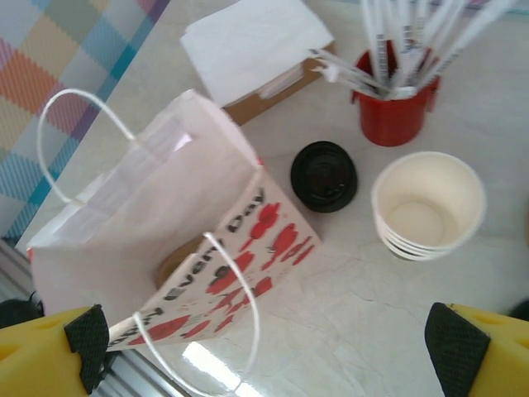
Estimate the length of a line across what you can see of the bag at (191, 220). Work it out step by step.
Physical size ≈ 24.8 cm
Endpoints: (53, 219), (306, 222)
Apparent size = √((306 − 53)² + (222 − 219)²) = 253 px
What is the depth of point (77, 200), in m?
0.293
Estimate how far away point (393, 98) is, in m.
0.369
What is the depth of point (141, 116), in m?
0.669
